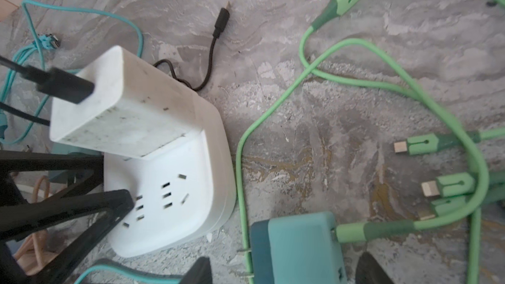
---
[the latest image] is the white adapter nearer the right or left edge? Left
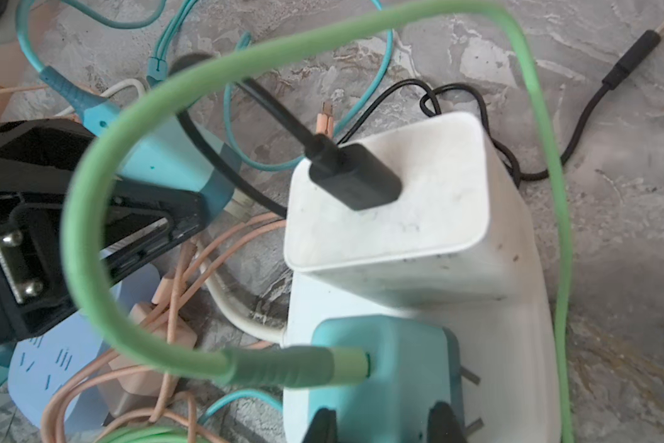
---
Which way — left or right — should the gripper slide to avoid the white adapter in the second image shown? Left
